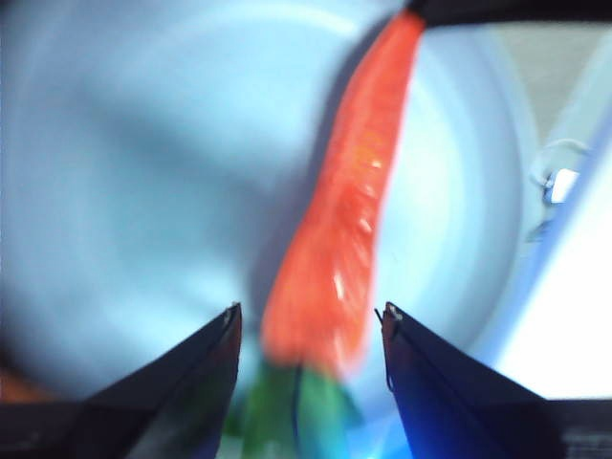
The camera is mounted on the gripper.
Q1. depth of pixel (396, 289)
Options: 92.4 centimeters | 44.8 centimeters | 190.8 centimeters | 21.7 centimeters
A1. 21.7 centimeters

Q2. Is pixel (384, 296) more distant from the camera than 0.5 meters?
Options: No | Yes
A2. No

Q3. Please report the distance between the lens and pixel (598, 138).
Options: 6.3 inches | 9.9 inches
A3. 9.9 inches

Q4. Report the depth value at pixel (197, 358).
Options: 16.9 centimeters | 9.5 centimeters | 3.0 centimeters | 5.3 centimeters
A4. 9.5 centimeters

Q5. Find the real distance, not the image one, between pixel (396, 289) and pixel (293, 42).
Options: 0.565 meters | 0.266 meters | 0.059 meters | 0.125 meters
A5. 0.125 meters

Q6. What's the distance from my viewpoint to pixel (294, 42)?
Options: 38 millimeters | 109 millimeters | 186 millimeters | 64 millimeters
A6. 186 millimeters

